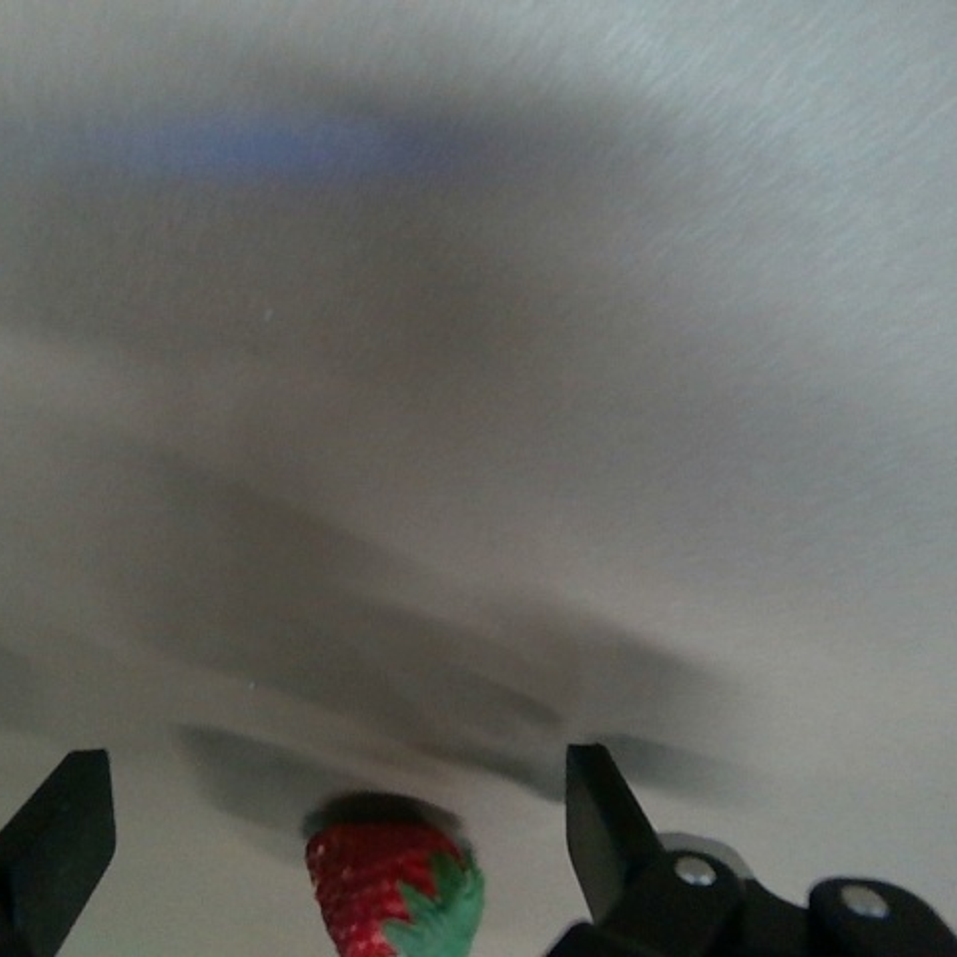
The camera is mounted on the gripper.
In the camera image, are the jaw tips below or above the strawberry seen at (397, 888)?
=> above
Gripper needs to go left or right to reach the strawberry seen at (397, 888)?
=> right
